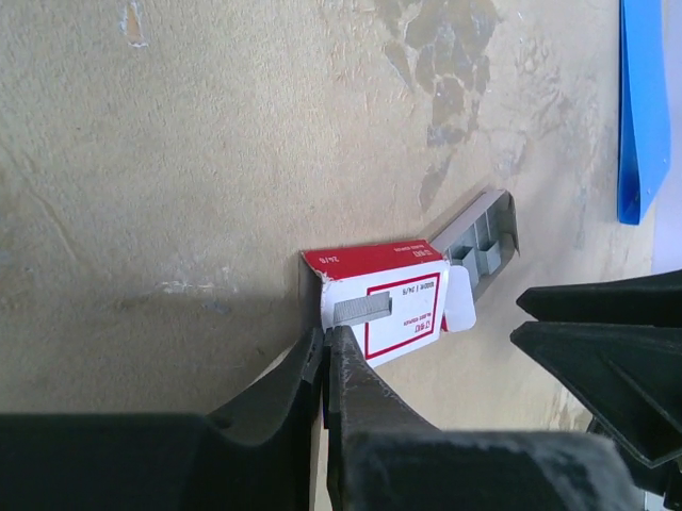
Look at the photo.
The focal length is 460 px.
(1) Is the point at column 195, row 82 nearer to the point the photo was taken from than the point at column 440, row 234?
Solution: yes
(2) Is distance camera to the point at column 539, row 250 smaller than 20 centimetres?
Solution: no
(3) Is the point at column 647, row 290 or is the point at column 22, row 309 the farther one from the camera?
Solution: the point at column 647, row 290
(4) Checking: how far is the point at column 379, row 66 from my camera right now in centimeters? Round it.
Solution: about 17 centimetres
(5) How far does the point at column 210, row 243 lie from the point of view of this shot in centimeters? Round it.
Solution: about 13 centimetres
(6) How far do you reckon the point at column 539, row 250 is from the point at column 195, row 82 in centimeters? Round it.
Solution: about 27 centimetres
